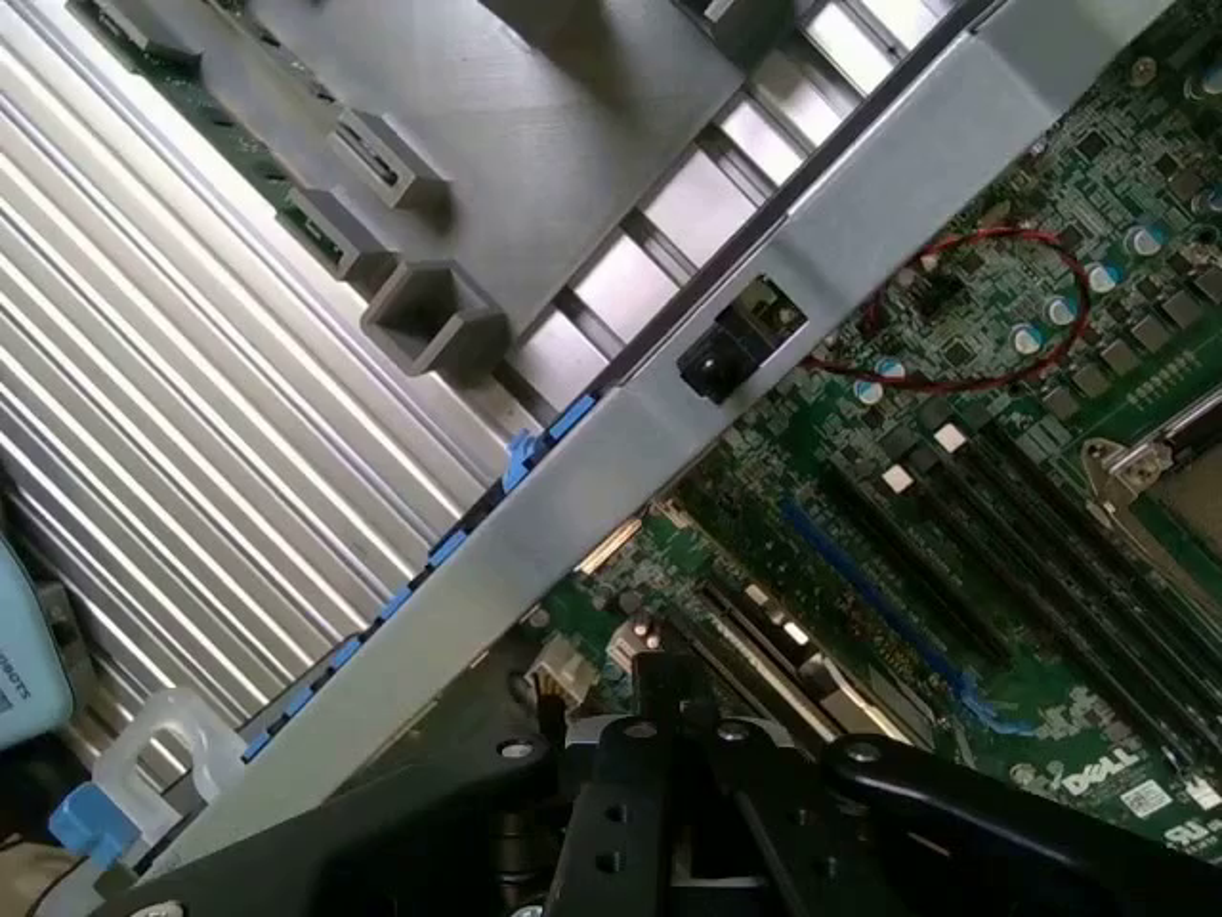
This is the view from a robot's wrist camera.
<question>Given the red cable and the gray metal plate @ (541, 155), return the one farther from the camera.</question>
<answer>The gray metal plate.</answer>
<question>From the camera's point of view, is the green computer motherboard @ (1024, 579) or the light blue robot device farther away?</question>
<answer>The light blue robot device.</answer>
